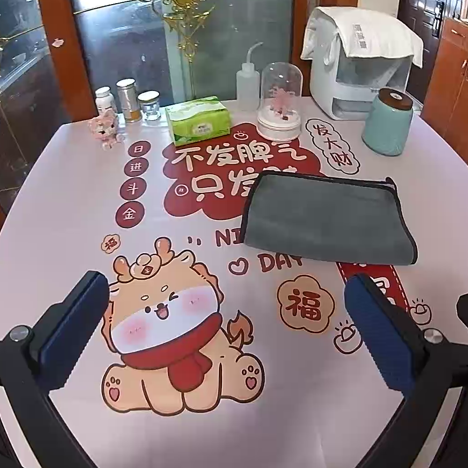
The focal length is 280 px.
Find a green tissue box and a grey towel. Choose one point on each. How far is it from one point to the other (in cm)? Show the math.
Green tissue box: pixel (198, 120), depth ≈ 60.0 cm
Grey towel: pixel (326, 219), depth ≈ 45.2 cm
Gap in the image plane ≈ 30.5 cm
Depth gap = 60.0 − 45.2 = 14.8 cm
Total distance = √(gap in the image plane² + depth gap²) = √(30.5² + 14.8²) = 33.9 cm
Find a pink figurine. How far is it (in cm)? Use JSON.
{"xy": [107, 130], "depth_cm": 61.8}
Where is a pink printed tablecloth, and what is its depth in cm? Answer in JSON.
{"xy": [52, 223], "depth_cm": 47.9}
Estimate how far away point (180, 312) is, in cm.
35.9
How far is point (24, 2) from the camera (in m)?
0.509
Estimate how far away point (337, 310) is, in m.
0.347
